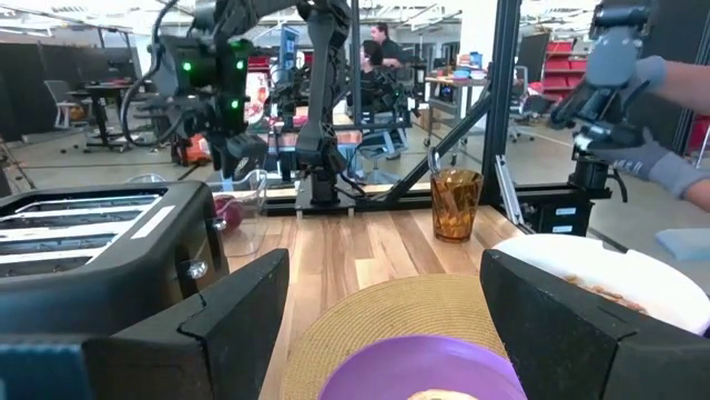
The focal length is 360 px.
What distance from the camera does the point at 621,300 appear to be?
376mm

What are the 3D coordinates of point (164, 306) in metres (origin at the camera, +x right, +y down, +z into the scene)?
(-0.146, 0.078, 0.270)

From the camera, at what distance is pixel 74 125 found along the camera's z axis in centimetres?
486.7

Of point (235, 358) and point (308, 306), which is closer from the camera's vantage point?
point (235, 358)

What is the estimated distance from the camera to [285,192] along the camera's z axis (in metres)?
0.867

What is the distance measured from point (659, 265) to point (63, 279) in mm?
519

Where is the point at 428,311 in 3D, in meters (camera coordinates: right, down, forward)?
(0.089, 0.135, 0.448)

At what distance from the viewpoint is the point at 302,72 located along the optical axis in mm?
1930

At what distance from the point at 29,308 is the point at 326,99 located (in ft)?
1.881

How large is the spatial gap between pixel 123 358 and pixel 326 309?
17.13 inches

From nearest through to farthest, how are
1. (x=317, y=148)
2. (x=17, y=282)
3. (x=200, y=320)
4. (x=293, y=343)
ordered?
(x=200, y=320), (x=17, y=282), (x=293, y=343), (x=317, y=148)

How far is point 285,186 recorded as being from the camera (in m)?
0.942

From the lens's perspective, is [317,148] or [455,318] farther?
[317,148]

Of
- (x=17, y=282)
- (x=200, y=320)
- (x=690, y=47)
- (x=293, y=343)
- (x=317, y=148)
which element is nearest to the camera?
(x=200, y=320)

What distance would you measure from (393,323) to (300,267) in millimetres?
197

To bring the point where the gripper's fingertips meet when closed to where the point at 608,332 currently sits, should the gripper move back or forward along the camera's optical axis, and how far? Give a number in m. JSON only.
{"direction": "back", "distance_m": 0.049}

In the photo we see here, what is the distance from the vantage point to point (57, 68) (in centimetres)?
464.5

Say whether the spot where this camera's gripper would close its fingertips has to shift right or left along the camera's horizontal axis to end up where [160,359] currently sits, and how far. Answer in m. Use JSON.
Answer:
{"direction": "left", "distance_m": 0.036}

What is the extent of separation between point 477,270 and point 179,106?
0.492 m

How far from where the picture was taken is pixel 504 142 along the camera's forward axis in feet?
2.458

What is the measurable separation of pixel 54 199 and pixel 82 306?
258 mm

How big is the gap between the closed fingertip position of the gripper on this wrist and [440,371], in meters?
0.286

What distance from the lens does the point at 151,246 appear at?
10.82 inches

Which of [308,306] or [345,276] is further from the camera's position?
[345,276]

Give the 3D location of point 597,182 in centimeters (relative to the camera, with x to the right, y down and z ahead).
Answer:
(52.6, -4.5, 78.1)

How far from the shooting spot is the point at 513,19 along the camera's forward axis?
0.673 metres

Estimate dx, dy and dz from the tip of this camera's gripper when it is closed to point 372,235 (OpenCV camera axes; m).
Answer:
(0.017, 0.040, 0.563)
